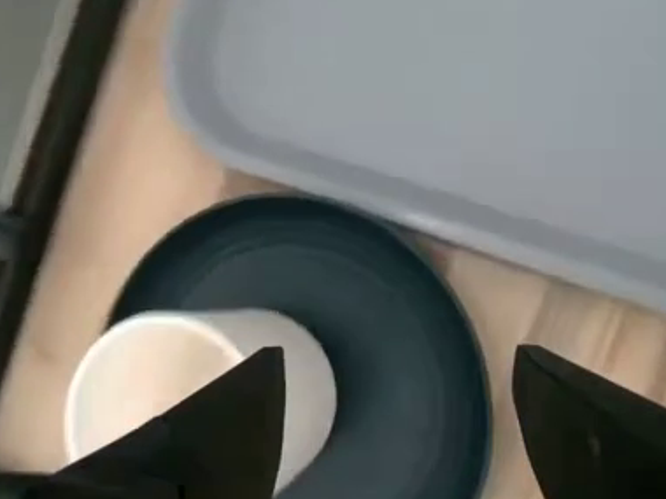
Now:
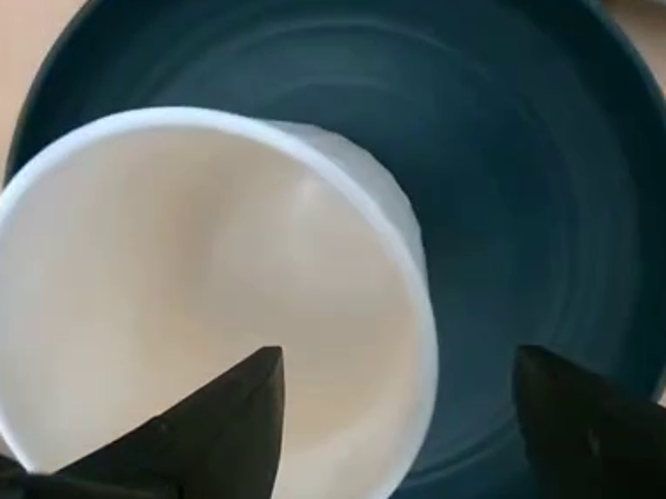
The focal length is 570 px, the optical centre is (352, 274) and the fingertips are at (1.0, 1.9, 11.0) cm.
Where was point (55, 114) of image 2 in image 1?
[138, 294]
